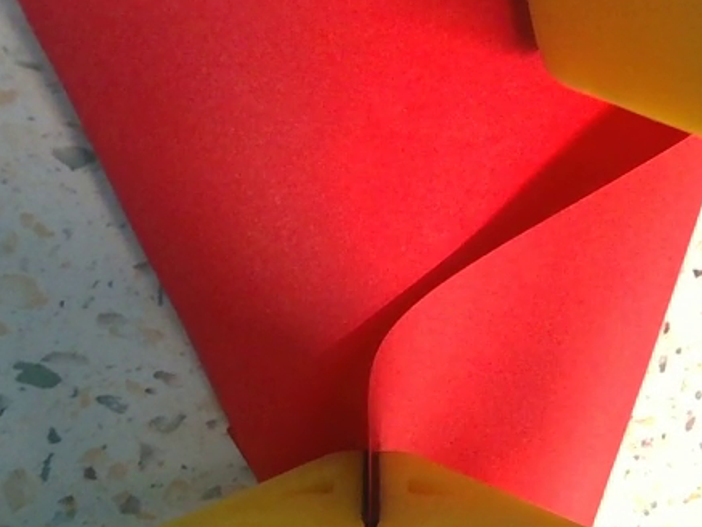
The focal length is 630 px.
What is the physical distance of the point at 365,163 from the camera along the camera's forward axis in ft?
0.274

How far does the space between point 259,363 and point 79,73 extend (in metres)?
0.041

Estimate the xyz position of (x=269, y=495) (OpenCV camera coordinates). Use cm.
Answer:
(-1.0, 2.8, 7.5)

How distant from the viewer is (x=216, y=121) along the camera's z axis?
0.246 ft

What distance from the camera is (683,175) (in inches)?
4.11

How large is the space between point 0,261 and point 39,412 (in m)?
0.019

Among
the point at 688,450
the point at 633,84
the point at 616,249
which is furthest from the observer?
the point at 688,450

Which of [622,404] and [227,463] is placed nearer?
[227,463]

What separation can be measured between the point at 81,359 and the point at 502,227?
0.199ft

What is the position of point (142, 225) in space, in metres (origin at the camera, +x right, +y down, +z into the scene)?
(-0.025, -0.004, 0.074)

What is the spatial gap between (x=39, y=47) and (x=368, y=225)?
1.75 inches

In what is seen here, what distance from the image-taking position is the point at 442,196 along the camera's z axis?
0.089m

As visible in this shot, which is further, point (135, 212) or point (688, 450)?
point (688, 450)

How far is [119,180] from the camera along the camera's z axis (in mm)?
73

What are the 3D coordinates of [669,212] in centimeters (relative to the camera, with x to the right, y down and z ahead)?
(5.4, -0.9, 10.5)

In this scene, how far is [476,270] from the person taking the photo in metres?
0.093

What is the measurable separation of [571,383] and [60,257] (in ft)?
0.260

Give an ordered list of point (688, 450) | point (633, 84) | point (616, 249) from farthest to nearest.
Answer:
point (688, 450)
point (616, 249)
point (633, 84)

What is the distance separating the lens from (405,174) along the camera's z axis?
8.6 cm

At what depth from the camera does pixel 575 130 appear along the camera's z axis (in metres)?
0.095

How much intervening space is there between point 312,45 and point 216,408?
4.9 centimetres

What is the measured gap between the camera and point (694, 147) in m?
0.104
